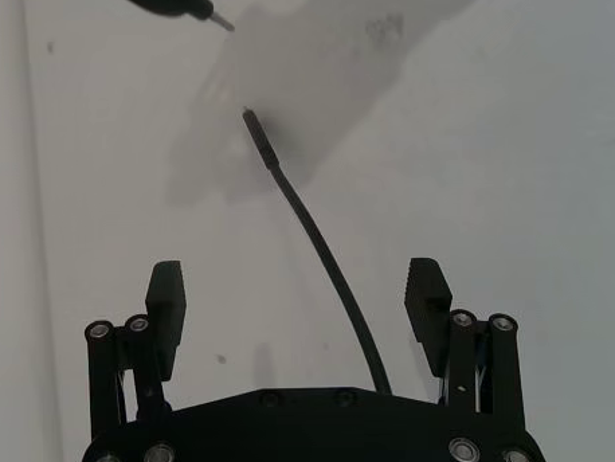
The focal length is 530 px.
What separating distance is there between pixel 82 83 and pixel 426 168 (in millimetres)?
249

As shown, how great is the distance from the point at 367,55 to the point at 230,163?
0.086 metres

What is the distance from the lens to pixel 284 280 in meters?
0.244

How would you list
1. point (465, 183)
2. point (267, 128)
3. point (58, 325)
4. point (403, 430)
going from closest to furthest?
point (403, 430)
point (465, 183)
point (267, 128)
point (58, 325)

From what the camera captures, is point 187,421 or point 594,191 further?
point 594,191

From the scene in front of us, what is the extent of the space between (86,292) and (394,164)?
216 millimetres

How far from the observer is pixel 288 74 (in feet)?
0.813

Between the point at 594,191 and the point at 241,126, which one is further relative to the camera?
the point at 241,126

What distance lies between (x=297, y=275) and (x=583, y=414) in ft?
0.392

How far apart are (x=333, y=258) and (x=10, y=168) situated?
27.5 centimetres

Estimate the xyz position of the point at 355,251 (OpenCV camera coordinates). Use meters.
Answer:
(0.020, 0.009, 0.223)

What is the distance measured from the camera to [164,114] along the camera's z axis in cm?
29.5

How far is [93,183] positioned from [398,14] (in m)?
0.214

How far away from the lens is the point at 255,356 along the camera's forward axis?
0.252m

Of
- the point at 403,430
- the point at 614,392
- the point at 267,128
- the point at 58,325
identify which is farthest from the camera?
the point at 58,325

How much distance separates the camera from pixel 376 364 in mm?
216

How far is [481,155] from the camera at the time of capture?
19.7cm

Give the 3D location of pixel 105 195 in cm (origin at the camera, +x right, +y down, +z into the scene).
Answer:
(-12.5, -2.2, 32.1)

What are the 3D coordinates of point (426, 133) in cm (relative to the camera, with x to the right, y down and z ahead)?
(4.7, -3.8, 21.0)

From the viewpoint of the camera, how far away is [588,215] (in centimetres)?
17.8

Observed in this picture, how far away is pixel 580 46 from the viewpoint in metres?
0.184

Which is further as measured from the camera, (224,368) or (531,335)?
(224,368)

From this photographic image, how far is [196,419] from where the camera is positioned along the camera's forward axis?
4.51 inches
